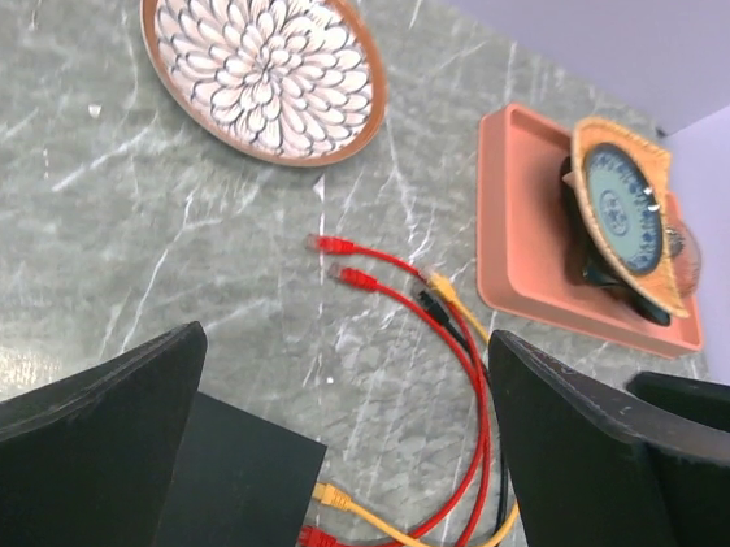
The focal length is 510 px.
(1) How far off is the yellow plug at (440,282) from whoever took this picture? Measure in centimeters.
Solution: 44.7 cm
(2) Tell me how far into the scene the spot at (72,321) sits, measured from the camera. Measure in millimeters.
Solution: 310 mm
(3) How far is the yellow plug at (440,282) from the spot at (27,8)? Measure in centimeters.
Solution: 36.9 cm
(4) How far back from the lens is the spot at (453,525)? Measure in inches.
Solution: 16.2 in
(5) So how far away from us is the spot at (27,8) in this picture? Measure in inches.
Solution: 13.8 in
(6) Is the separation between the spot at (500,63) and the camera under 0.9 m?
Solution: yes
